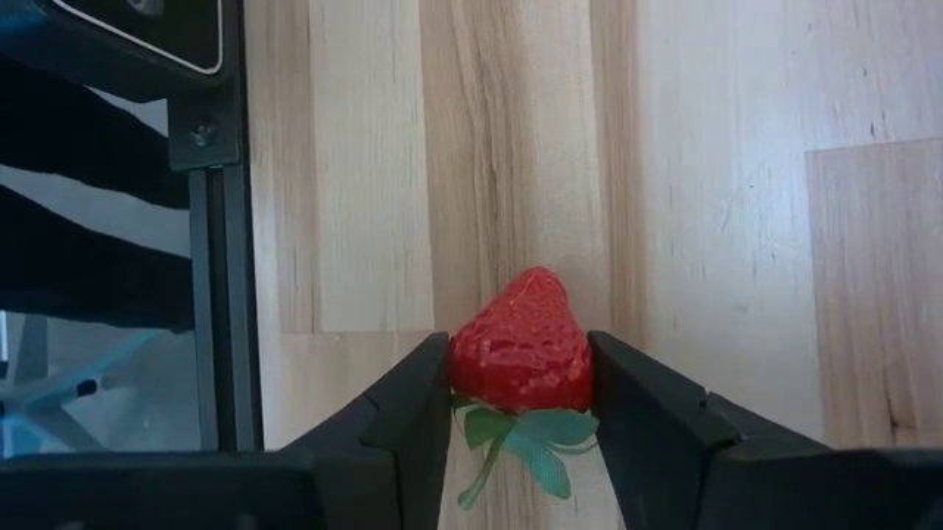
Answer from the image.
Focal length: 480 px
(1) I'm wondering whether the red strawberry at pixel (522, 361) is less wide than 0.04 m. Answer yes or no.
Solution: yes
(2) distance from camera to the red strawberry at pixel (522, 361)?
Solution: approximately 90 mm
